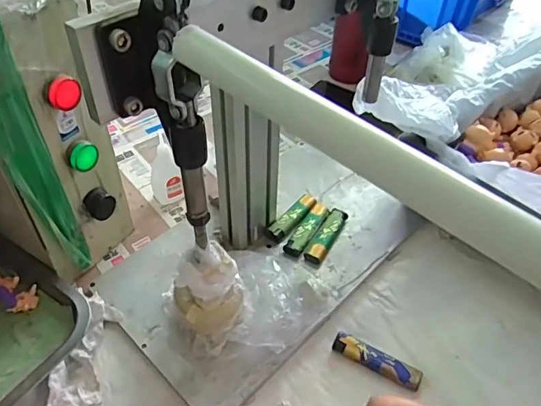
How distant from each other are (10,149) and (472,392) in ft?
1.446

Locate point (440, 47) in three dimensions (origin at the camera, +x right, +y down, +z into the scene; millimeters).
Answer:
(266, -244, 721)

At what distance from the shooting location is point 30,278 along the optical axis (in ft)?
1.476

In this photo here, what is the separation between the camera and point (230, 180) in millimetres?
439

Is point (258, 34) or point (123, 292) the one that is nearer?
point (258, 34)

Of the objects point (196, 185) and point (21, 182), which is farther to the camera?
point (21, 182)

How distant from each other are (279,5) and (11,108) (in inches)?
8.55

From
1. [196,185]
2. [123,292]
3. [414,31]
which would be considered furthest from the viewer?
[414,31]

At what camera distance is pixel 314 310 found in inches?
17.84

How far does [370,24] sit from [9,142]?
317 mm

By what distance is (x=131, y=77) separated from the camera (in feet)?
0.851

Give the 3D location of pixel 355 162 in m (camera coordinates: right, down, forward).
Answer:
(0.035, -0.017, 0.192)

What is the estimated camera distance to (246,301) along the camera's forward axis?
17.68 inches

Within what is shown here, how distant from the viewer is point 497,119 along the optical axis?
0.615m

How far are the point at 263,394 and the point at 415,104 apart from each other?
334 millimetres

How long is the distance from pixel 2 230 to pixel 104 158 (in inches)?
6.24

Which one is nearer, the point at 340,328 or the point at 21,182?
the point at 21,182

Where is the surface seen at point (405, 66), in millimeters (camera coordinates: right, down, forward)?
(209, -213, 712)

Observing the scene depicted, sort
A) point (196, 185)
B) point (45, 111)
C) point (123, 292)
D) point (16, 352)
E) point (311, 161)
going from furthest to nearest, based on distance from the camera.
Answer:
point (311, 161)
point (123, 292)
point (16, 352)
point (45, 111)
point (196, 185)

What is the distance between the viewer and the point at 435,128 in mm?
499

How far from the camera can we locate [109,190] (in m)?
0.465

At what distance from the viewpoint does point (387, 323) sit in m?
0.459

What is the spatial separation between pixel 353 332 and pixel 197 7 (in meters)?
0.330
